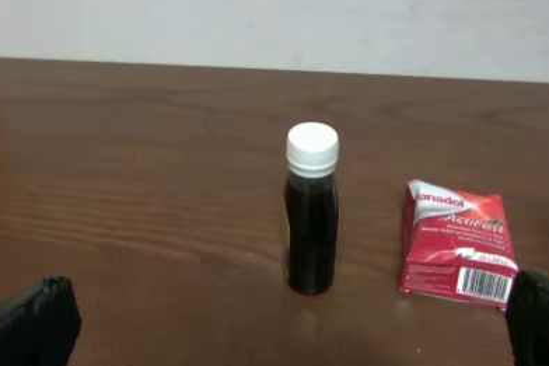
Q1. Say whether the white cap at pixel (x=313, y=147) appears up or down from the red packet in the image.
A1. up

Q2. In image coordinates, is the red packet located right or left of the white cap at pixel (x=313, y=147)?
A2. right

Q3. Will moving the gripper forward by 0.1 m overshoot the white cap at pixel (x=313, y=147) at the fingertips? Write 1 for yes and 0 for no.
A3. 0

